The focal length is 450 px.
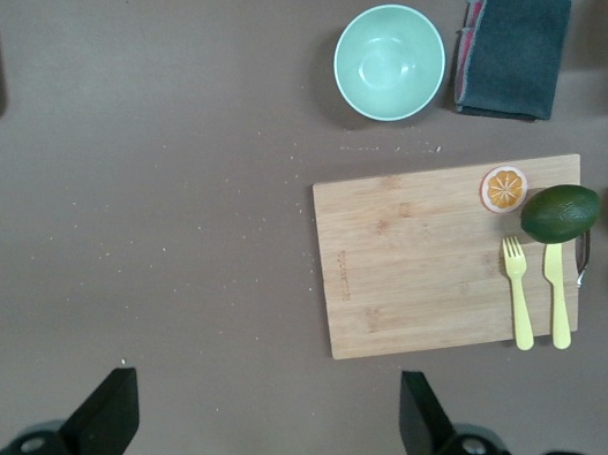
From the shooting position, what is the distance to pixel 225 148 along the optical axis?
21.57 inches

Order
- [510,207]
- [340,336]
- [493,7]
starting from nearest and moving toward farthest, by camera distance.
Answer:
1. [493,7]
2. [510,207]
3. [340,336]

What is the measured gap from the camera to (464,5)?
512 millimetres

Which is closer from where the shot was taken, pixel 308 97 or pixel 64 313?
pixel 308 97

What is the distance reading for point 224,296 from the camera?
23.33 inches

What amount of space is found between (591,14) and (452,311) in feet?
1.29

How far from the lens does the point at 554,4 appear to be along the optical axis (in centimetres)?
49.8

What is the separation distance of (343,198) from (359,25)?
197 millimetres

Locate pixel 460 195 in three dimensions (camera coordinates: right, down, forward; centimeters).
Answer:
(19.2, -4.0, 54.6)

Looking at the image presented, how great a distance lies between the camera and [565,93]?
1.752 ft

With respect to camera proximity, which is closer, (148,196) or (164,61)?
(164,61)

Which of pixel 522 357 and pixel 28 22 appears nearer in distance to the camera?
pixel 28 22

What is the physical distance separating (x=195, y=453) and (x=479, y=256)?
48.6cm

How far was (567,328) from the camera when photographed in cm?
58.2

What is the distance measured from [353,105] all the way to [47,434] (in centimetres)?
43.5

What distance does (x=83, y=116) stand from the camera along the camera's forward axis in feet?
1.77

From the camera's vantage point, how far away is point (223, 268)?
58.3 centimetres

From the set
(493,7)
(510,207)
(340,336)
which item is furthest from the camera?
(340,336)

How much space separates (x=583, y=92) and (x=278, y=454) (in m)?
0.63

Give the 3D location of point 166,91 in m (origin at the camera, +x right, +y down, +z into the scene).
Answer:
(-0.165, -0.164, 0.532)

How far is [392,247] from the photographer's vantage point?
561 millimetres

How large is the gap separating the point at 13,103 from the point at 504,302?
26.14 inches

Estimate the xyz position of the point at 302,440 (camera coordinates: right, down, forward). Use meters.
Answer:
(-0.002, 0.307, 0.644)
